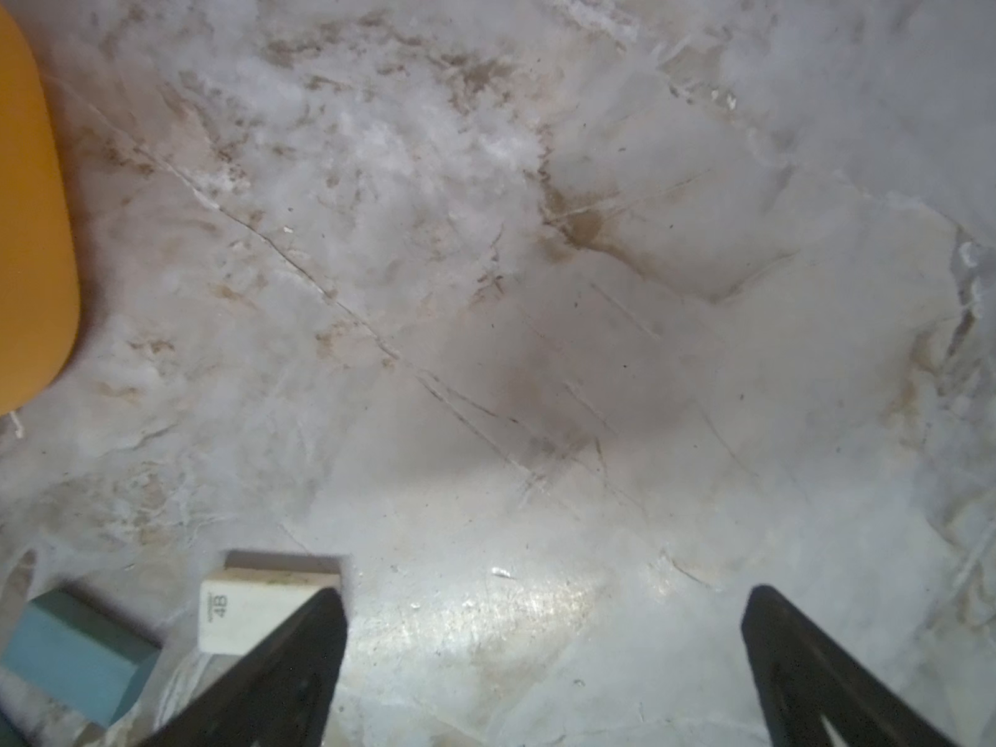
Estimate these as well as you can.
the stray white eraser from gripper fingertips: 4.4 inches
